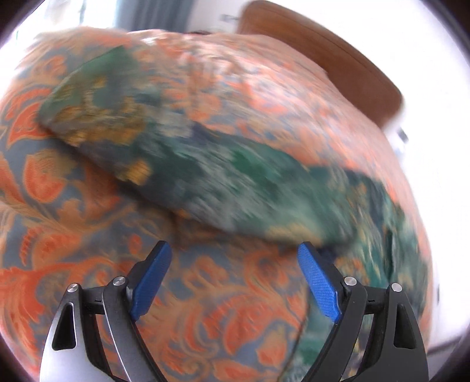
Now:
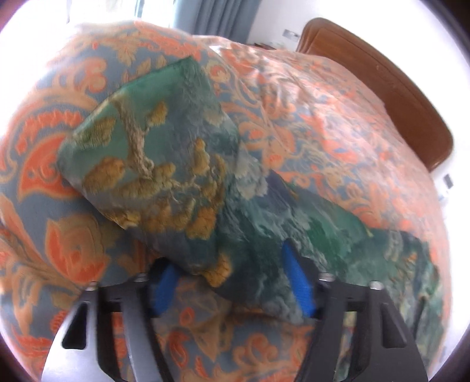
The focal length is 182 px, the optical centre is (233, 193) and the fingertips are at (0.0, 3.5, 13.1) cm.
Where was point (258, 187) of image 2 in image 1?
[179, 131]
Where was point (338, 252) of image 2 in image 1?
[265, 174]
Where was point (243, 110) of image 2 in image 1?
[169, 80]
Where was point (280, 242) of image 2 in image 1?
[201, 164]
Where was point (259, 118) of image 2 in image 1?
[182, 85]
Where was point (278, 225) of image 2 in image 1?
[199, 154]
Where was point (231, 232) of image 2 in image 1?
[150, 150]
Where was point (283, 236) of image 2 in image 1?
[204, 161]
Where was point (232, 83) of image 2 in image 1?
[159, 62]
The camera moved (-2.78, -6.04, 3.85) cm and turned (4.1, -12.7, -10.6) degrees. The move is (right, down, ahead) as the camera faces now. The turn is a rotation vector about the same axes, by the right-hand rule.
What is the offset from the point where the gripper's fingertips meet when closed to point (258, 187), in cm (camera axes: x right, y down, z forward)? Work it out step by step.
In image 1: (179, 131)
Lens distortion: too large to triangulate
Depth ≈ 17.3 cm
Right of the camera = (x - centre x) · depth / focal length = (258 - 233) · 17.3 / 182 = 2.4 cm
Down from the camera = (y - centre y) · depth / focal length = (187 - 193) · 17.3 / 182 = -0.6 cm
From the fingertips = (right, down, depth) - fingertips = (2.4, -0.6, 17.3) - (0.0, 3.5, 13.1) = (2.4, -4.1, 4.2) cm
Between the fingers? no
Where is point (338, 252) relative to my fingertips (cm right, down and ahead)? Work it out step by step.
In image 1: (265, 174)
Lens distortion: too large to triangulate
Depth ≈ 17.2 cm
Right of the camera ≈ 11.9 cm
Down from the camera ≈ 6.6 cm
From the fingertips = (right, down, depth) - fingertips = (11.9, 6.6, 17.2) - (0.0, 3.5, 13.1) = (11.9, 3.1, 4.1) cm
Between the fingers? no
